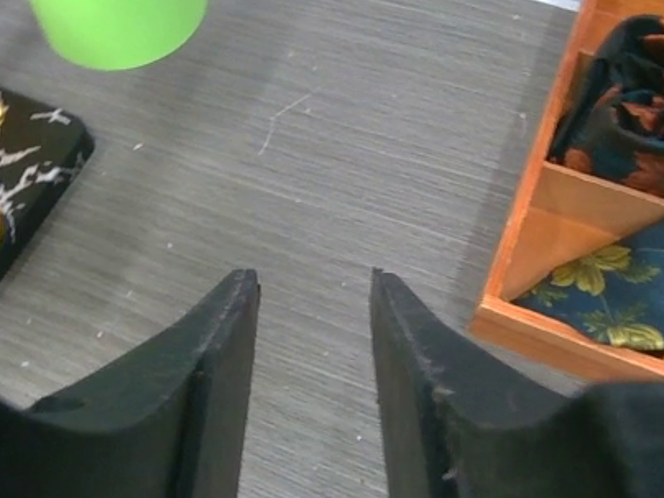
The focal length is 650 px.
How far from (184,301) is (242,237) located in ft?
0.163

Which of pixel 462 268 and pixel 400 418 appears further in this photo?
pixel 462 268

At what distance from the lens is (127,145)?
16.14 inches

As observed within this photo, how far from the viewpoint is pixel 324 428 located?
33.4cm

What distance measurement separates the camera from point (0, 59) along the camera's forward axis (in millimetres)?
444

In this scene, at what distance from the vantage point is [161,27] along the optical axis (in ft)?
0.935

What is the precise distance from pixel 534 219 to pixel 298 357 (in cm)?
15.6

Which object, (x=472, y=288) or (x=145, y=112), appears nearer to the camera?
(x=472, y=288)

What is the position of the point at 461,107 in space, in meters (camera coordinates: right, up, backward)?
(0.083, 0.091, -0.412)

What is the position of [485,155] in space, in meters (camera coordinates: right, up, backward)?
(0.095, 0.058, -0.397)

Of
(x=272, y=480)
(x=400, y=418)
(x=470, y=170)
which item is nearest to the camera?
(x=400, y=418)

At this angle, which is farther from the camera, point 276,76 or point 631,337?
point 276,76

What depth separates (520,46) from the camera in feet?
1.414

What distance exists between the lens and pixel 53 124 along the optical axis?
0.395 meters

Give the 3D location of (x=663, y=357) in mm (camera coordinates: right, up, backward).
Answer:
(149, -48, -294)

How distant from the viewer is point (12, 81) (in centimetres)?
43.6

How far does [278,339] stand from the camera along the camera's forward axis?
1.161ft

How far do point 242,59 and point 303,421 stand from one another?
0.244 meters

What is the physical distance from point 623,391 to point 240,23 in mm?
454

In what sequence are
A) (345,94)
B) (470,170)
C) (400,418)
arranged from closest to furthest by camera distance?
1. (400,418)
2. (470,170)
3. (345,94)

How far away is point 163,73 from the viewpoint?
43.3 cm

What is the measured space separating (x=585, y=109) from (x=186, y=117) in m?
0.243

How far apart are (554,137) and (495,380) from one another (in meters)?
0.292
